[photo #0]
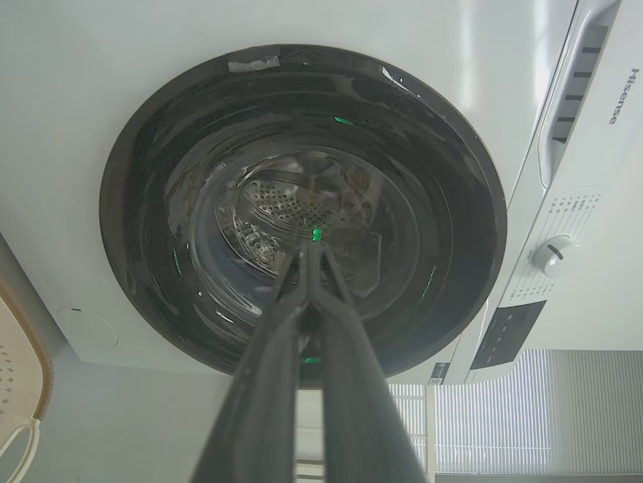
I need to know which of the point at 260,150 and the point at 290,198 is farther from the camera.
Given the point at 260,150 and the point at 290,198, the farther one from the lens is the point at 290,198.
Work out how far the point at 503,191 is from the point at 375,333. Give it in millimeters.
Straight-line distance, the point at 503,191 to the point at 375,333: 265 millimeters.
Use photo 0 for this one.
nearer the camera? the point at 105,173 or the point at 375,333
Between the point at 375,333 and the point at 105,173, the nearer to the camera turns out to be the point at 105,173.
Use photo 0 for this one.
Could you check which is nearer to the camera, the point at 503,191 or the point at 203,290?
Of the point at 503,191 and the point at 203,290, the shallower in depth is the point at 503,191.
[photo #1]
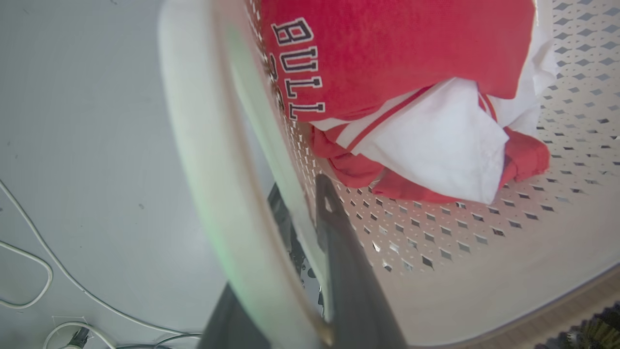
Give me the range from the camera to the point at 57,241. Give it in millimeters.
The distance between the lens and the point at 57,241 is 463 millimeters.
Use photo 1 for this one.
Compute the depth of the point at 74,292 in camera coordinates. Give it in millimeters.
The camera is separated from the point at 74,292 by 474 millimeters.
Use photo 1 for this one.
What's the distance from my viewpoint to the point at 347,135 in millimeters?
The point at 347,135 lies at roughly 153 millimeters from the camera.
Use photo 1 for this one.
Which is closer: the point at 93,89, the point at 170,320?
Out of the point at 93,89 and the point at 170,320, closest to the camera is the point at 93,89.
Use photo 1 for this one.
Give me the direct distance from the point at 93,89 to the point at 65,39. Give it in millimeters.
Taking depth into account, the point at 93,89 and the point at 65,39 are 98 millimeters apart.
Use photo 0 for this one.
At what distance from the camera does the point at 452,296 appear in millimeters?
Relative to the camera, the point at 452,296 sits at a depth of 437 millimeters.
